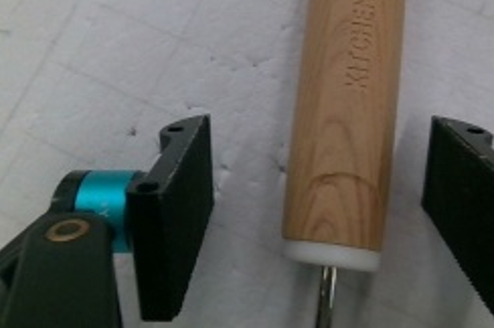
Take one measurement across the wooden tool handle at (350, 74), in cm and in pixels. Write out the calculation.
Physical size: about 2.2 cm
Opposite edges: (301, 69), (398, 79)
Size in pixels = sqrt((398 - 301)^2 + (79 - 69)^2) = 98 px
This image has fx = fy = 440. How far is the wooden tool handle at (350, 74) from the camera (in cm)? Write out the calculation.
Depth = focal length * physical size / size in pixels = 440 * 2.2 / 98 = 9.9 cm
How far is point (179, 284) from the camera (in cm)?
6.9
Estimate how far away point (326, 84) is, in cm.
9.5
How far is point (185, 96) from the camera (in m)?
0.114
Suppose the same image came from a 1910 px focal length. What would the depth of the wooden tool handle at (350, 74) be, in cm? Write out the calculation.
Depth = focal length * physical size / size in pixels = 1910 * 2.2 / 98 = 42.9 cm
